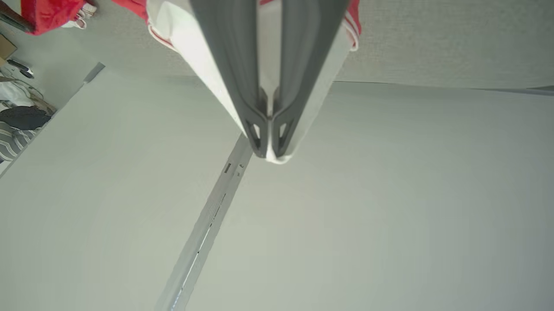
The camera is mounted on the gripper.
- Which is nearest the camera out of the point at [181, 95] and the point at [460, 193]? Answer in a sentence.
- The point at [460, 193] is nearer.
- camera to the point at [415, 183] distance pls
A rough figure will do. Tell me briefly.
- About 519 millimeters.
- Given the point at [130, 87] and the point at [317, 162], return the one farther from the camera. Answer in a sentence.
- The point at [130, 87] is the farther one.
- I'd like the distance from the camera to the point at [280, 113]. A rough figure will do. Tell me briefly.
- About 77 millimeters.
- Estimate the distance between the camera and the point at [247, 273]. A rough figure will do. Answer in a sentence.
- That's 512 millimeters.
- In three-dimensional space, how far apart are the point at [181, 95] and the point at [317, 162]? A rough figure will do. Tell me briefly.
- Looks like 664 millimeters.
